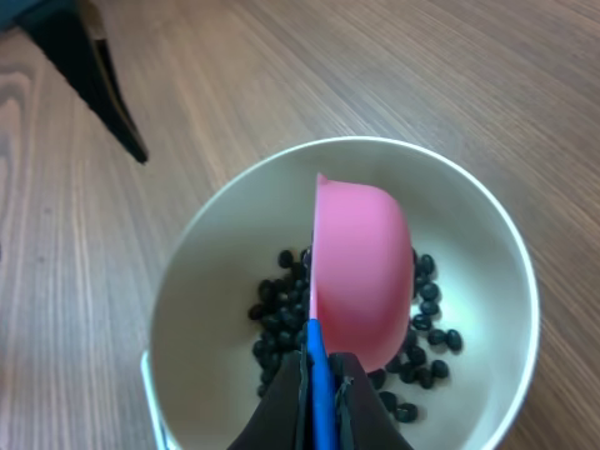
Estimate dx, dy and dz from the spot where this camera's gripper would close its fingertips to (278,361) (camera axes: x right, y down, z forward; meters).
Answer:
(-0.017, 0.039, 0.123)

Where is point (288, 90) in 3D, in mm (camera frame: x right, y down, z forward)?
(-11, -133, 403)

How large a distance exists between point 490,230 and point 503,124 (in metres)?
0.170

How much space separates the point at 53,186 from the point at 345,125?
0.329 metres

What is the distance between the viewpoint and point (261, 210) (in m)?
0.234

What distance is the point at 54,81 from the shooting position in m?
0.585

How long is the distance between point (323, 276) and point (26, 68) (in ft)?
2.335

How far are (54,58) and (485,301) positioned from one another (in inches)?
8.38

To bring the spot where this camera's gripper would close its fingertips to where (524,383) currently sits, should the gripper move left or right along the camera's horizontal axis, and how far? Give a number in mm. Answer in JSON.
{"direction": "right", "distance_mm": 69}

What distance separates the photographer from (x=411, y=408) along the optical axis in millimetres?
188

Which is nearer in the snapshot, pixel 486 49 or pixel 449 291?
pixel 449 291

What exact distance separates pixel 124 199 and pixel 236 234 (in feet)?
0.726

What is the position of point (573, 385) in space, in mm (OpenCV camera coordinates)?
(146, 86, 206)

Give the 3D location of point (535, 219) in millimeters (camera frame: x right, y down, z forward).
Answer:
(155, -4, 256)

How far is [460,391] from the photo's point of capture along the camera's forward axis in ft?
0.599

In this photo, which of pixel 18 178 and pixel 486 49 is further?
pixel 18 178

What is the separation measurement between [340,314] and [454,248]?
11.0 cm

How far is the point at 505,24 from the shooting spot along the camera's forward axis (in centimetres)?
34.9

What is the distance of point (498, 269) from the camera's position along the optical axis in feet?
0.559

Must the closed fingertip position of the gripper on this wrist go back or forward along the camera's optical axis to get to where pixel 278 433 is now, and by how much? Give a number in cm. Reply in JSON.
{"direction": "back", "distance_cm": 3.5}

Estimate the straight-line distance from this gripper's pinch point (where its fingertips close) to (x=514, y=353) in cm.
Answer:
9.3

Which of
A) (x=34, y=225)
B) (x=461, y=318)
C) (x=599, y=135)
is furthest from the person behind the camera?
(x=34, y=225)

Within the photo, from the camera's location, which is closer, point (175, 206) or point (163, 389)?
point (163, 389)

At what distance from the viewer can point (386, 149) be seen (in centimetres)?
20.3

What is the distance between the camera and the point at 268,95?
1.343ft

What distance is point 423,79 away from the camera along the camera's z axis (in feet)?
1.150

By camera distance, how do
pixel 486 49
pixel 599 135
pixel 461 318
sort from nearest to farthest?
pixel 461 318 < pixel 599 135 < pixel 486 49
